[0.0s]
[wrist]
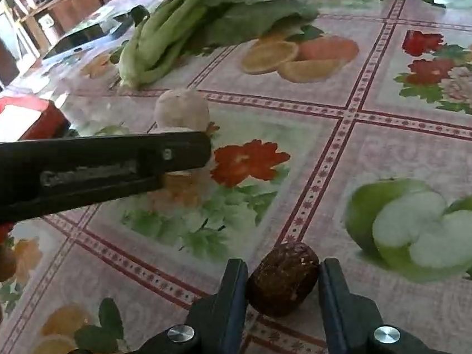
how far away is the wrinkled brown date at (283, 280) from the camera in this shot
11.0 centimetres, roughly.
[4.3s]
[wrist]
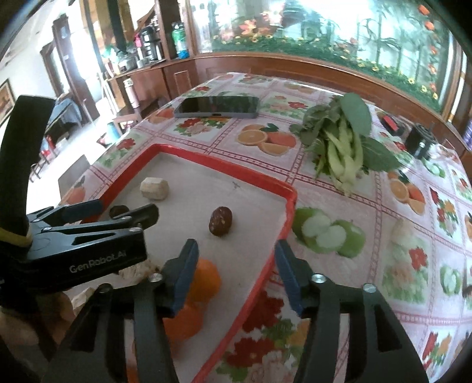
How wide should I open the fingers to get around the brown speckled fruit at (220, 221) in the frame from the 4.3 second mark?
It's about 2.1 centimetres across.
